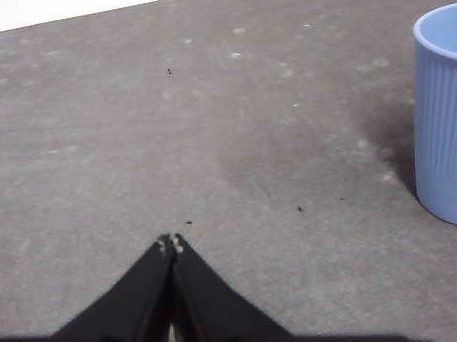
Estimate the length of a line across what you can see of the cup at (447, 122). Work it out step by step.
Actual span ≈ 12.2 cm
Edge pixels: (447, 5), (447, 221)
Apparent span = 221 - 5 = 216 px
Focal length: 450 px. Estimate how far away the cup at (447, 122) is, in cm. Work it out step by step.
Distance from the camera = focal length × actual span / apparent span = 450 × 12.2 / 216 = 25.4 cm
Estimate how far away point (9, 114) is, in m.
0.49
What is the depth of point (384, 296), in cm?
23.5
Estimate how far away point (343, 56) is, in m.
0.46
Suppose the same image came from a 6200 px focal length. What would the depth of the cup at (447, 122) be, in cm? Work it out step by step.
Distance from the camera = focal length × actual span / apparent span = 6200 × 12.2 / 216 = 350.2 cm
